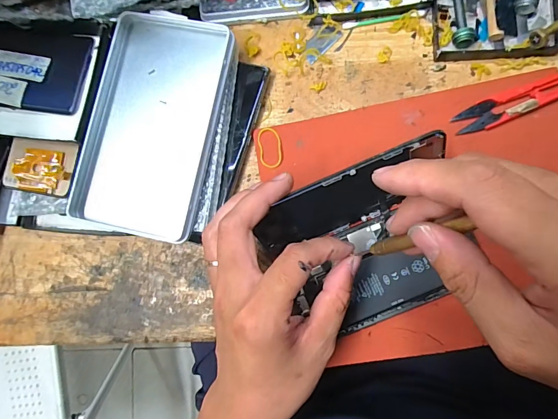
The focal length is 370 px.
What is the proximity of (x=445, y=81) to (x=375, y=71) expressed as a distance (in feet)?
0.196

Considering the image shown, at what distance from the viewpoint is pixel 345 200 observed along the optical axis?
29.2cm

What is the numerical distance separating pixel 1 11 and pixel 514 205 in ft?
1.315

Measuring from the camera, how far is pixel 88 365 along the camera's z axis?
1034mm

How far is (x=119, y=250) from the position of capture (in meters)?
0.339

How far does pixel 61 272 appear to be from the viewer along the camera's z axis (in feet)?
1.133

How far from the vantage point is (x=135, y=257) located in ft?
1.102

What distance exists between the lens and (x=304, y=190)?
0.244 meters

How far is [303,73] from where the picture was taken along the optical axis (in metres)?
0.324

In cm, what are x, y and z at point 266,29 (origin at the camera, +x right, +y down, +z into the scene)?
(-1.1, -16.6, 33.5)

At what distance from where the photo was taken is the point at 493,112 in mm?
283

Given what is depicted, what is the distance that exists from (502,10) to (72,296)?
17.41 inches

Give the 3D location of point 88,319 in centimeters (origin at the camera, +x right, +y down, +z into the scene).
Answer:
(-16.9, 9.8, 33.6)

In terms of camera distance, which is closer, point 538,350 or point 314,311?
point 538,350

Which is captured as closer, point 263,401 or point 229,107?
point 263,401

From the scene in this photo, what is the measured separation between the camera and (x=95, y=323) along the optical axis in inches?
13.18

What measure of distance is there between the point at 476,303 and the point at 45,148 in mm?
351

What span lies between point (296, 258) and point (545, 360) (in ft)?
0.414

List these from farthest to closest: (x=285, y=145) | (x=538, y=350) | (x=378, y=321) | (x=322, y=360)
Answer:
(x=285, y=145), (x=378, y=321), (x=322, y=360), (x=538, y=350)

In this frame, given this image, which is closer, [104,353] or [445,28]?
[445,28]

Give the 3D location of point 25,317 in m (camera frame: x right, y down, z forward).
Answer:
(-0.230, 0.098, 0.347)

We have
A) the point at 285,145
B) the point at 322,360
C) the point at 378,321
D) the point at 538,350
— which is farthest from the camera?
the point at 285,145

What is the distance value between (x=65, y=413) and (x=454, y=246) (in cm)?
72.2
